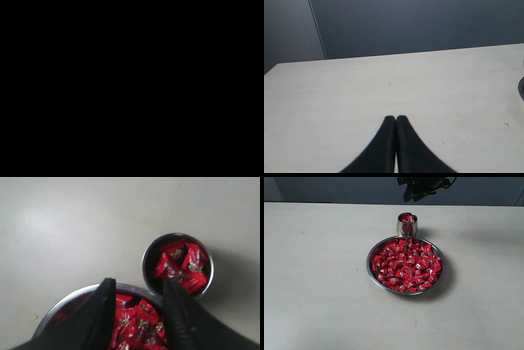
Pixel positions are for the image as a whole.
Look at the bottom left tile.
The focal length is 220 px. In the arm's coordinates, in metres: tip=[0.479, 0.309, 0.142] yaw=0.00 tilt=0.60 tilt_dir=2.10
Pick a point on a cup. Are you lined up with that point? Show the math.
Cup: at (146, 258)
Going straight down, the gripper lands at: (179, 280)
Error right in the image ≈ -0.022 m
Error up in the image ≈ 0.024 m
Image right, in the arm's axes = (cos(yaw), sin(yaw)) = (cos(0.00), sin(0.00)) = (1.000, 0.000)
Image up, in the arm's axes = (-sin(yaw), cos(yaw)) = (0.000, 1.000)
Move = error right × image right + error up × image up = -0.022 × (1.000, 0.000) + 0.024 × (0.000, 1.000) = (-0.022, 0.024) m
Target = tip + move = (0.479, 0.309) + (-0.022, 0.024) = (0.457, 0.333) m
Length of the move = √((-0.022)² + 0.024²) = 0.033 m
Lined up (within 0.02 m)? 0.033 ≥ 0.02, so no
